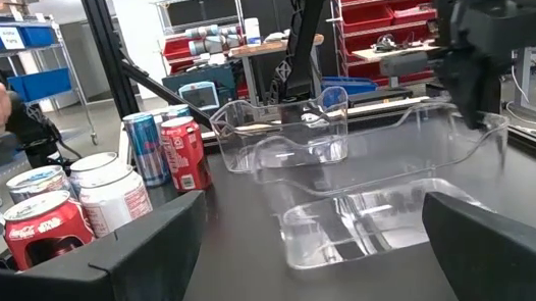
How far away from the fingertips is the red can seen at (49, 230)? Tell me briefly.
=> My estimate: 29.7 cm.
